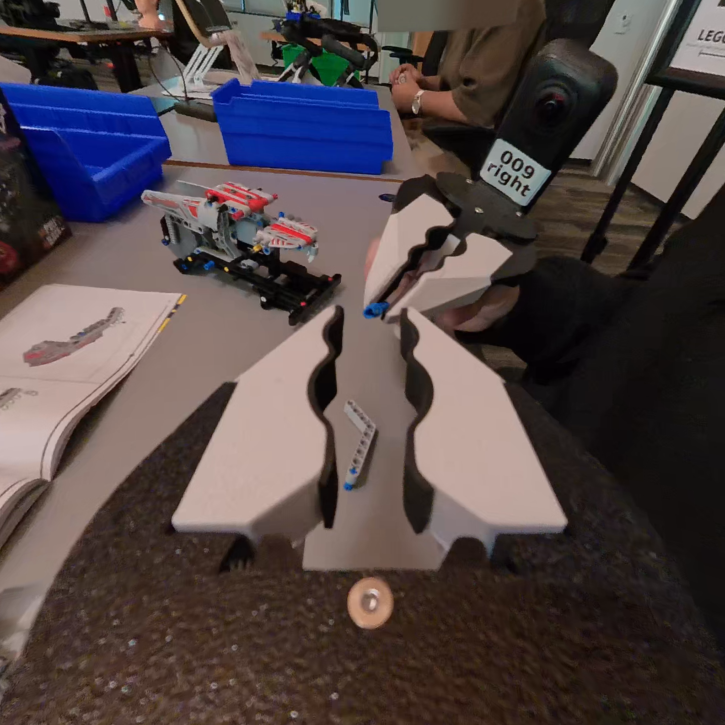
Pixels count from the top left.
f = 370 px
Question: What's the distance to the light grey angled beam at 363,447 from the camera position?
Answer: Approx. 0.238m.

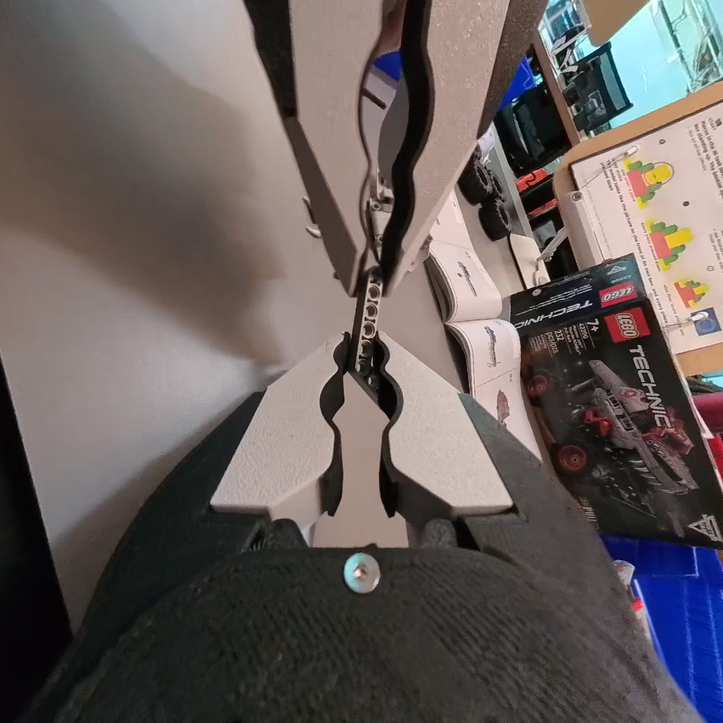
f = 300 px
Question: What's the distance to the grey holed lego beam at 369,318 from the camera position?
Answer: Approx. 0.129m.

